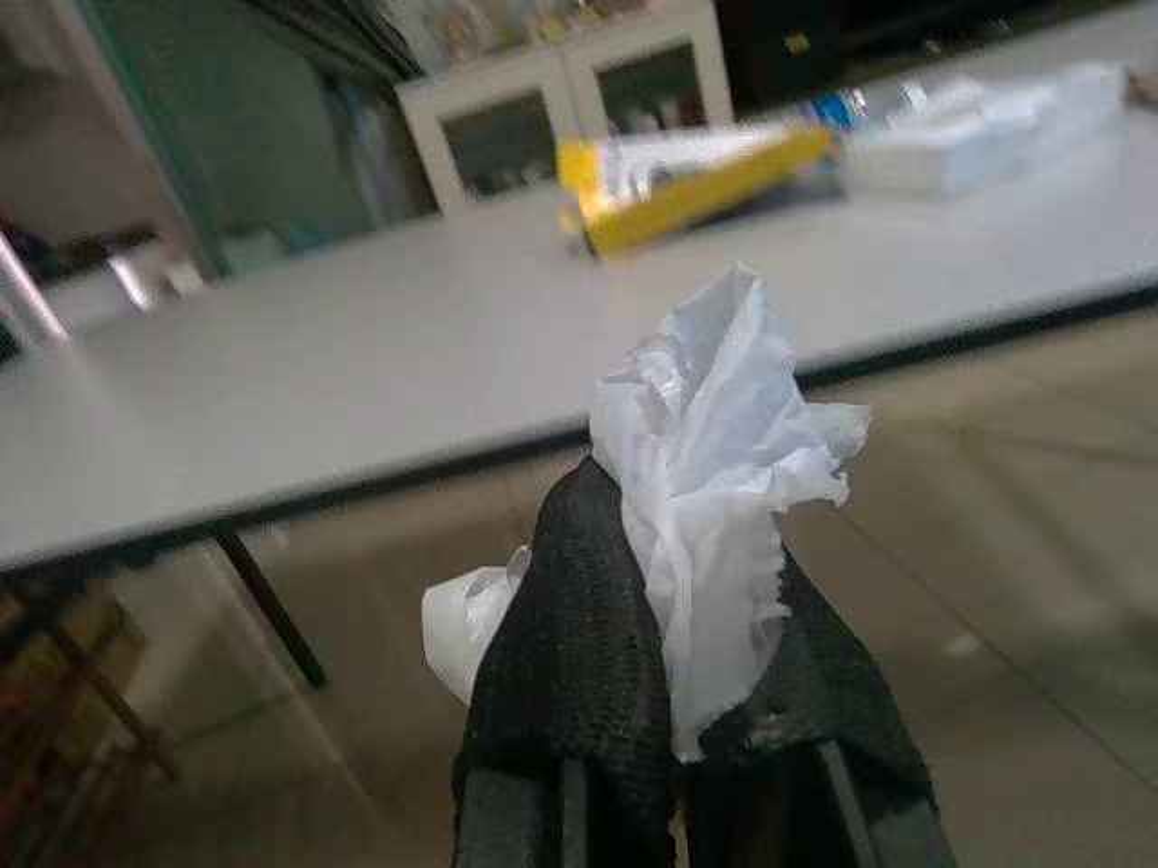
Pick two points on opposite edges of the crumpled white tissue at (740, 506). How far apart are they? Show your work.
Actual span ≈ 2.4 cm
Edge pixels: (626, 538), (846, 477)
Apparent span = √((846 - 626)² + (538 - 477)²) = 228 px
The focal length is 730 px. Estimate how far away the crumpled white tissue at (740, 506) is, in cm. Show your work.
Distance = focal length × actual span / apparent span = 730 × 2.4 / 228 = 7.7 cm
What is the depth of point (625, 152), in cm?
56.7
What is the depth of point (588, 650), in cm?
6.1
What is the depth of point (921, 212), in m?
0.444
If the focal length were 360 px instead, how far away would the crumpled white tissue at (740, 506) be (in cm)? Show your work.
Distance = focal length × actual span / apparent span = 360 × 2.4 / 228 = 3.8 cm
